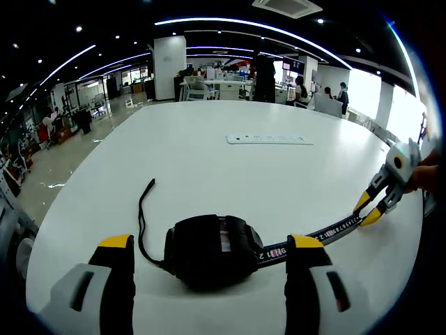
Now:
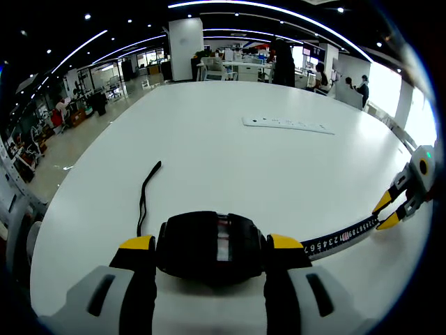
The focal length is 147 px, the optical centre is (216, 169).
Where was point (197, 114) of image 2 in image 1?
[184, 134]
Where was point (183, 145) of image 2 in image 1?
[174, 163]
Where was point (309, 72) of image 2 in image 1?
[288, 86]
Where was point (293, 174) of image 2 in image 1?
[277, 183]
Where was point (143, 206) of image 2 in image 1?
[142, 220]
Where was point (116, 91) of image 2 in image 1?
[100, 109]
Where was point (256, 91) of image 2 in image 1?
[238, 109]
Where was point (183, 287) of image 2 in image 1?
[187, 290]
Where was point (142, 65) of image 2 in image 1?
[126, 83]
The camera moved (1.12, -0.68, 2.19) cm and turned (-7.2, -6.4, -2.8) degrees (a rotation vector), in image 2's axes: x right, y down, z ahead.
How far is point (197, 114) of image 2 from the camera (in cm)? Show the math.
Match in image 1: (184, 134)
Lens distortion: small
Without the rotation = (184, 134) rotated by (7.2, 6.4, 2.8) degrees = (202, 113)
Parallax in x = 202 - 197 = 5 px, too small to triangulate
Estimated depth ~ 38.3 cm
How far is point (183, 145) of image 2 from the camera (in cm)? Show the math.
Match in image 1: (174, 163)
Lens distortion: small
Without the rotation = (174, 163) rotated by (7.2, 6.4, 2.8) degrees = (192, 143)
Parallax in x = 192 - 183 = 9 px, too small to triangulate
Estimated depth ~ 27.8 cm
